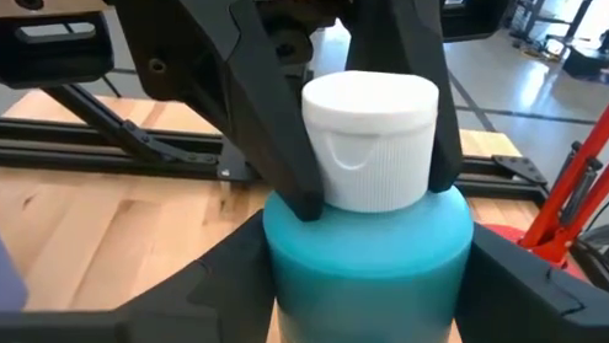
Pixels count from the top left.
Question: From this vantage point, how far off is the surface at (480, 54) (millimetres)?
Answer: 3732 millimetres

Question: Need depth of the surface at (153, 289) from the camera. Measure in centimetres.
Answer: 6.7 centimetres

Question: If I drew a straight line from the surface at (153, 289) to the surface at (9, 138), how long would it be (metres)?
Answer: 0.540 metres

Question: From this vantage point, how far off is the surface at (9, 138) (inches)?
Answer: 19.5 inches

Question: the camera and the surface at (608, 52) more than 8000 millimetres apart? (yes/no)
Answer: No

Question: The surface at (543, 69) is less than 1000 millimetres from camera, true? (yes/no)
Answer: No

